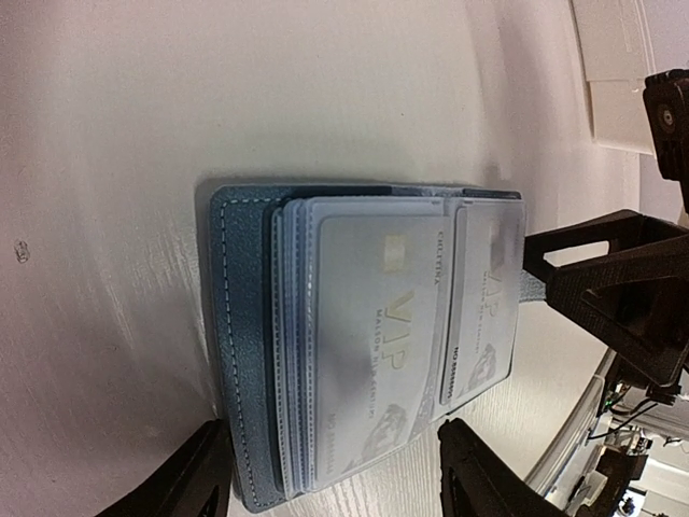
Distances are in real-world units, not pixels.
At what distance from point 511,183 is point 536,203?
0.04 metres

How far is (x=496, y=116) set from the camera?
0.523 feet

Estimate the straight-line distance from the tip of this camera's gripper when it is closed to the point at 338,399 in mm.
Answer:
14

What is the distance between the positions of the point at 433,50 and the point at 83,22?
0.12 m

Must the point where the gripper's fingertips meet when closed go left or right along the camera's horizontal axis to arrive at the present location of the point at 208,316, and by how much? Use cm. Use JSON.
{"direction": "left", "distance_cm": 3.3}

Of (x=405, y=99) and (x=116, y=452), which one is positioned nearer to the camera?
(x=116, y=452)

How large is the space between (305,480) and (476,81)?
0.573ft

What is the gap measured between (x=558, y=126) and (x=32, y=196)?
27.7 centimetres

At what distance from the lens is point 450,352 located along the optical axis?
13.6cm

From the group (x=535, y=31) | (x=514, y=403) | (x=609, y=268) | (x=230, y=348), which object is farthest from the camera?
(x=514, y=403)

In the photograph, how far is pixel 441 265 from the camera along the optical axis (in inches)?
4.85

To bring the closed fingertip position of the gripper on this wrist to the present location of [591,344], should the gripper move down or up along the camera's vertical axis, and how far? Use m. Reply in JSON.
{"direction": "down", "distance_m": 0.058}

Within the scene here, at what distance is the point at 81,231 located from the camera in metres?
0.07

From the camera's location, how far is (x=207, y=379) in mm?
93

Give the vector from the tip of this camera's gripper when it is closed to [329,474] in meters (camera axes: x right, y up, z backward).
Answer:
(-0.001, -0.021, -0.014)

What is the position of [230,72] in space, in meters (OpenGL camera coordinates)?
(-0.027, 0.046, -0.085)

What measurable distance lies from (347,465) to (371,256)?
0.236 ft

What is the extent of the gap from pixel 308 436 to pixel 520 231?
133 millimetres

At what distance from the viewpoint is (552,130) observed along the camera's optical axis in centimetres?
20.5

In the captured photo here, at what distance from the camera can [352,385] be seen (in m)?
0.11

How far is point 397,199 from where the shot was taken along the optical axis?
10.8cm

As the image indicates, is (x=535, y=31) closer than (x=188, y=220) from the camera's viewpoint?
No

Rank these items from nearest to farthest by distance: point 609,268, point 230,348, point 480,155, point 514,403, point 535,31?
point 230,348
point 609,268
point 480,155
point 535,31
point 514,403

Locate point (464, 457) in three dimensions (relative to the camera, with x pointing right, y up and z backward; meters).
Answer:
(0.030, -0.048, -0.073)

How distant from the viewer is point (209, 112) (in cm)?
8.4

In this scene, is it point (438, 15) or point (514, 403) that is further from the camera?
point (514, 403)

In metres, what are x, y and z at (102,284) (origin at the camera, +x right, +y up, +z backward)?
(-0.054, -0.008, -0.074)
